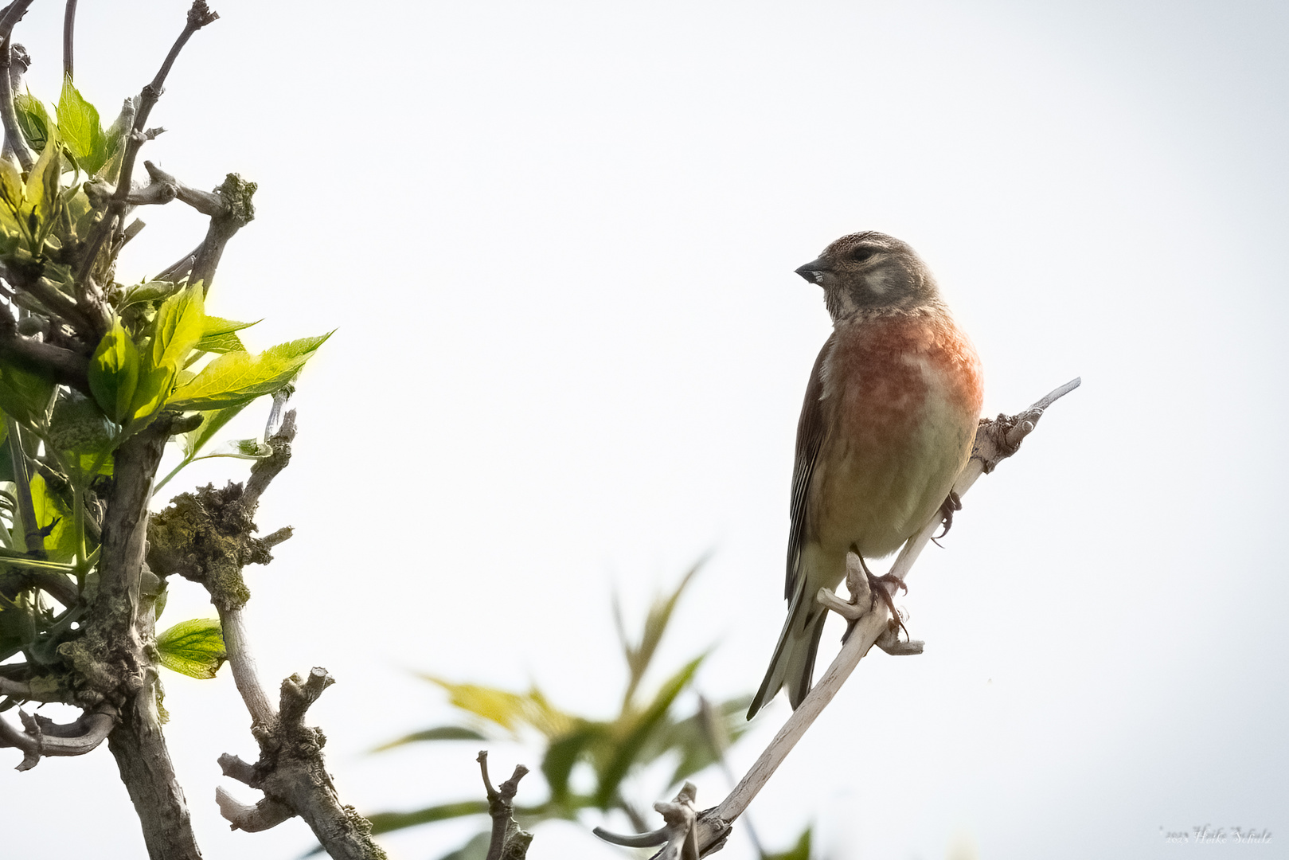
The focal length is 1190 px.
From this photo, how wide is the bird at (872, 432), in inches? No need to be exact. 2 in
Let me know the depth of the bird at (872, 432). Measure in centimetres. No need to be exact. 30 cm
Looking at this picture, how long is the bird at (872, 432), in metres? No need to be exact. 0.12 m
